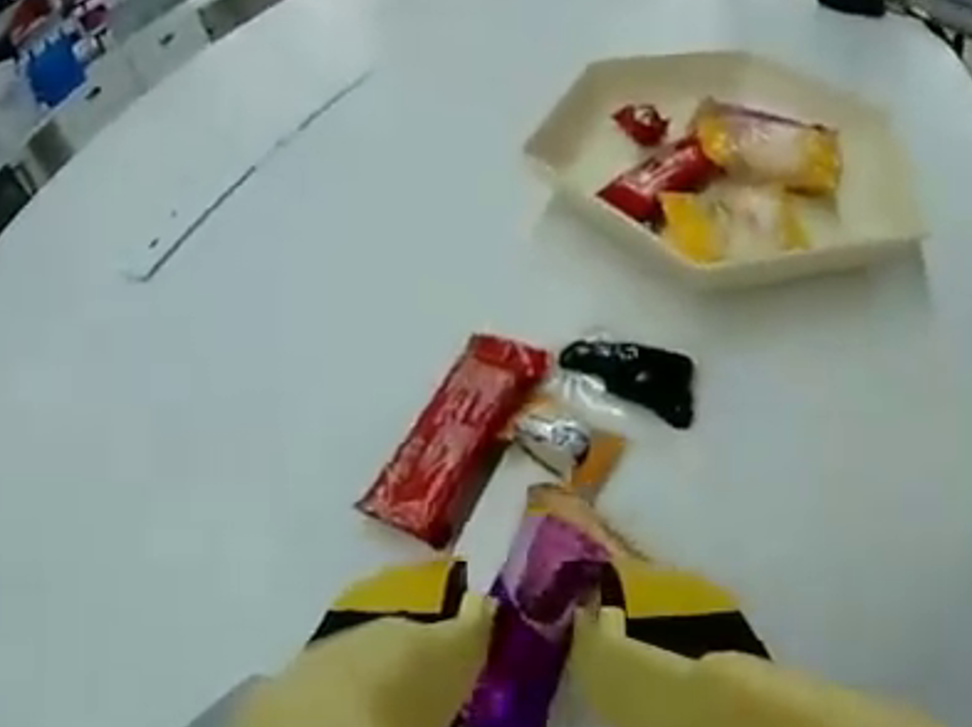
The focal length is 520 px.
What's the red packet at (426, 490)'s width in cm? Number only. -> 3.1
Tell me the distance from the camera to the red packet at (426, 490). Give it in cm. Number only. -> 16.2
